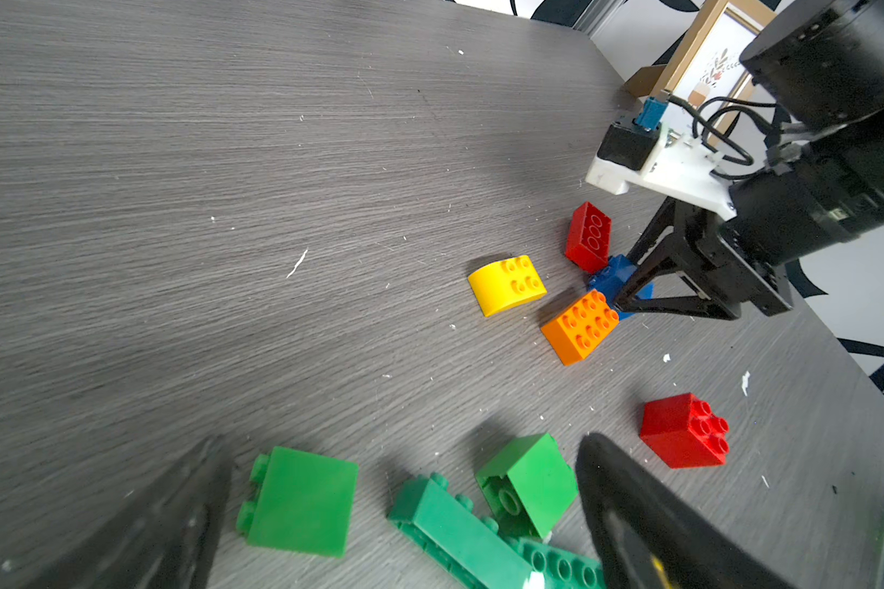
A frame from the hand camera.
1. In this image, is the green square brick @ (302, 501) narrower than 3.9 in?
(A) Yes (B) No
A
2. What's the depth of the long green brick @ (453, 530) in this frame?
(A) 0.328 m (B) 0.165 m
B
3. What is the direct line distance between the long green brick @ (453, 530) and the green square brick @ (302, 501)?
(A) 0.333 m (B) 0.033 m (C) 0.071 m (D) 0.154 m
C
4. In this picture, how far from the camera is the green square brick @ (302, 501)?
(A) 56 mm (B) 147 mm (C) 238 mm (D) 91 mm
B
